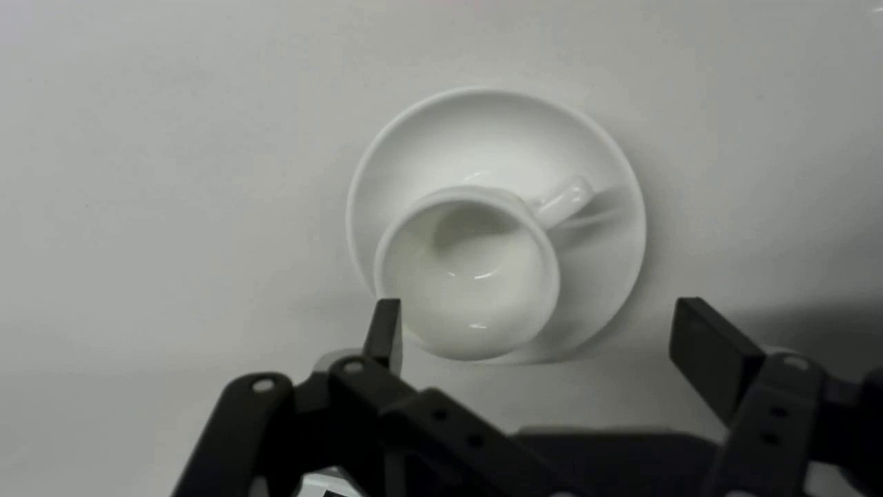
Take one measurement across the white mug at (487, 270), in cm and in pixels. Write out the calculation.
Real span ≈ 7.4 cm
Edges: (374, 280), (558, 265)
Span in pixels = √((558 - 374)² + (280 - 265)²) = 185 px
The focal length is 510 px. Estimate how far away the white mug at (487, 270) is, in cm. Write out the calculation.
Depth = focal length × real span / span in pixels = 510 × 7.4 / 185 = 20.4 cm
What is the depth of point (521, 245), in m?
0.212
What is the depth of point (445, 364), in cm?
25.3
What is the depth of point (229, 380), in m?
0.290
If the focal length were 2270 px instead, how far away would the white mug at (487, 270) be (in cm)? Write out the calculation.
Depth = focal length × real span / span in pixels = 2270 × 7.4 / 185 = 90.8 cm
